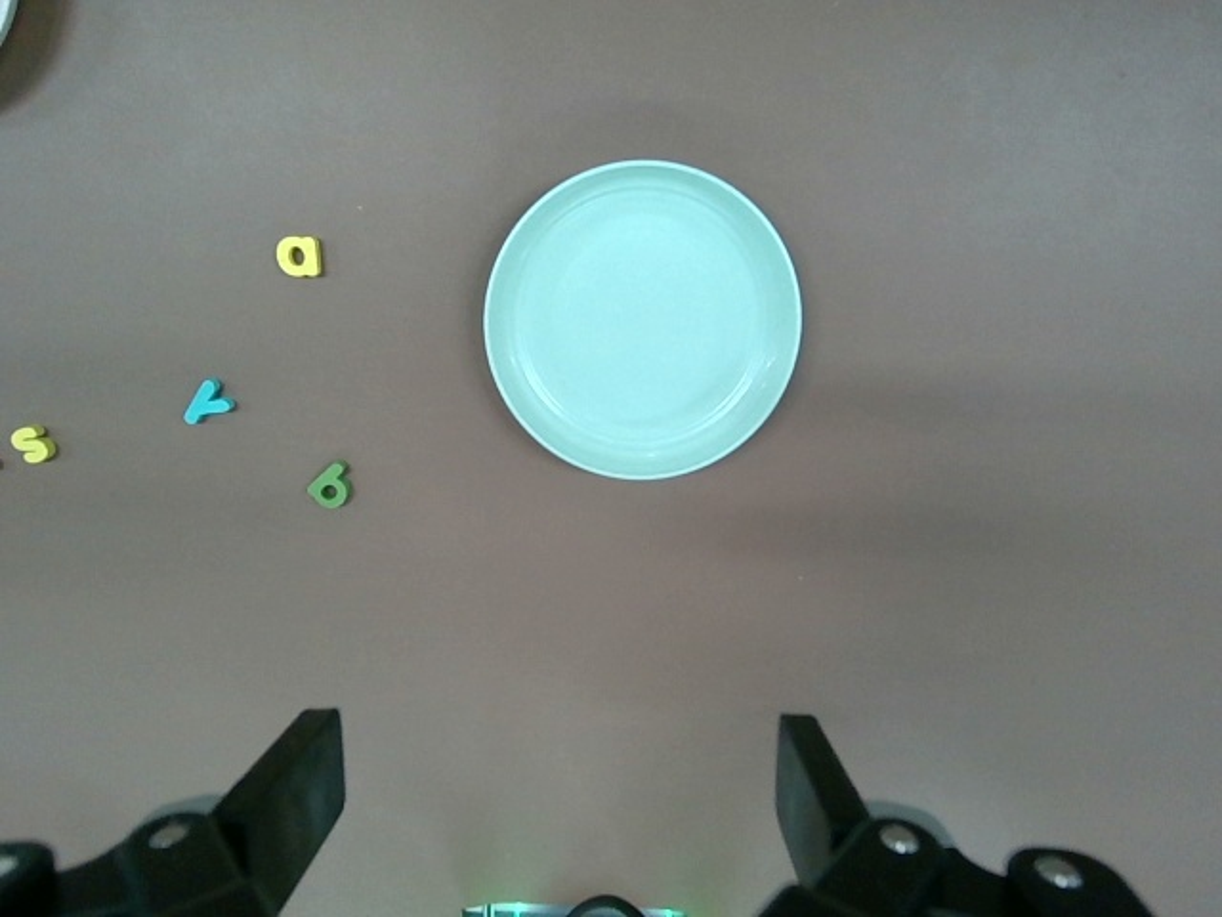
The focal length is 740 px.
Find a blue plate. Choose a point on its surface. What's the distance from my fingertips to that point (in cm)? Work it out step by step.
Where the fingertips would meet: at (567, 730), depth ≈ 16.4 cm
Blue plate: at (642, 310), depth ≈ 47.8 cm
Forward = object depth - fingertip depth = 47.8 - 16.4 = 31.4 cm
Right of the fingertips ≈ 2.8 cm
Down from the fingertips ≈ -15.7 cm
Straight-line distance = sqrt(forward^2 + right^2 + down^2) = sqrt(31.4^2 + 2.8^2 + (-15.7)^2) = 35.2 cm
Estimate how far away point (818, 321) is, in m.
0.485
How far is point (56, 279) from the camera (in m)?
0.475
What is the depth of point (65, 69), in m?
0.438
